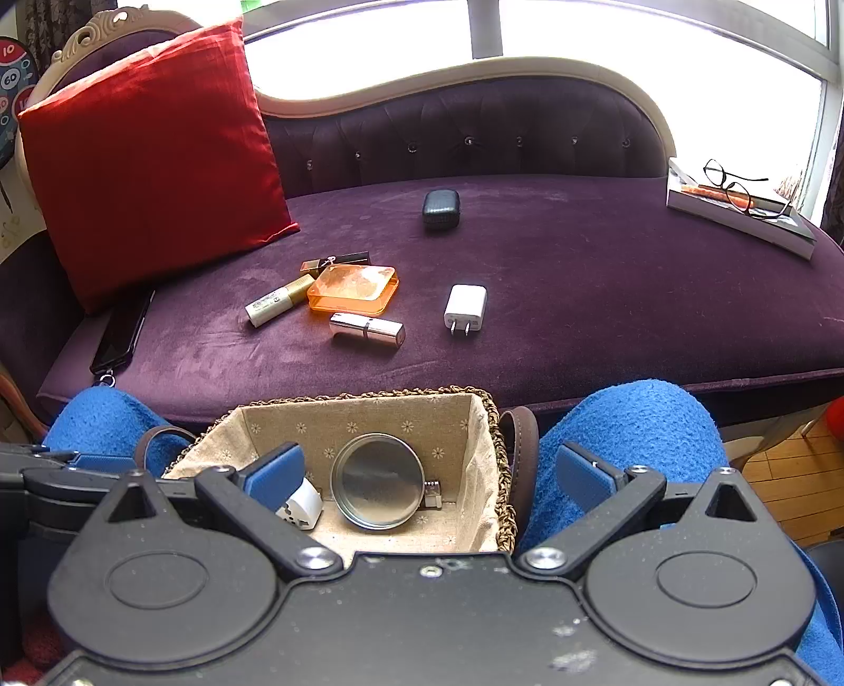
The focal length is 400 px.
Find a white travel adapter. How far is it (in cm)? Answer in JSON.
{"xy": [301, 507], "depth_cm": 27.2}
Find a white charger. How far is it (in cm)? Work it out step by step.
Location: (466, 306)
Edge pixels: (446, 306), (484, 313)
Apparent size = √((484 − 446)² + (313 − 306)²) = 39 px
Physical size ≈ 3.3 cm
Depth = focal length × physical size ÷ apparent size = 400 × 3.3 ÷ 39 = 33.8 cm
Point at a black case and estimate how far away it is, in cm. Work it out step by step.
Location: (441, 209)
Edge pixels: (422, 211), (460, 211)
Apparent size = 460 − 422 = 38 px
Physical size ≈ 4.7 cm
Depth = focal length × physical size ÷ apparent size = 400 × 4.7 ÷ 38 = 49.5 cm
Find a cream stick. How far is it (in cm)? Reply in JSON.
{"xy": [277, 301], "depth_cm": 38.3}
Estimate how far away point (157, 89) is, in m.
0.349
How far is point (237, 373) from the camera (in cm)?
34.2
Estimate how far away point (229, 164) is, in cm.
45.6
